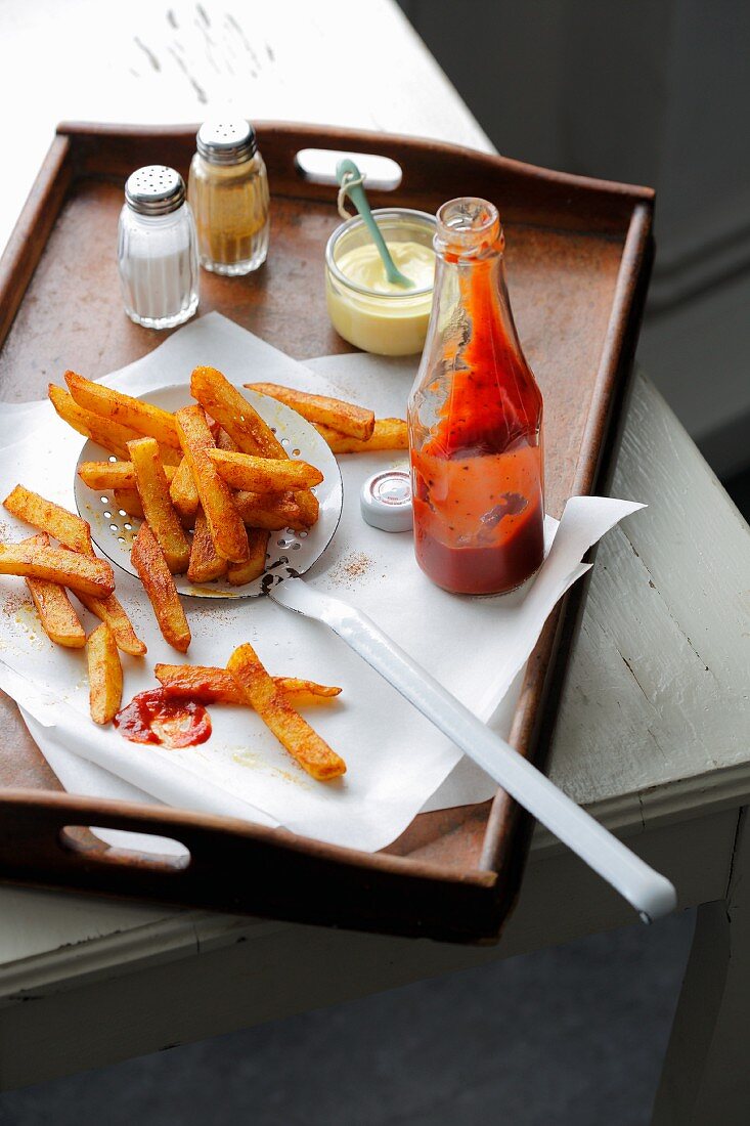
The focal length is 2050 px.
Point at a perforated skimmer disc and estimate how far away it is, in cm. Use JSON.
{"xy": [279, 543], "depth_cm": 94.3}
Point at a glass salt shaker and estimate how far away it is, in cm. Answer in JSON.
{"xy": [158, 249], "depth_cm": 103.4}
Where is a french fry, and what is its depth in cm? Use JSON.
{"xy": [227, 687], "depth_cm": 87.5}
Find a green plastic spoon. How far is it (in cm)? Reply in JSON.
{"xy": [362, 207], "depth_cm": 105.5}
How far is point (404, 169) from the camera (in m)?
1.12
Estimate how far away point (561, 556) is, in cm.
91.7
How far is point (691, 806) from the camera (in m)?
0.87
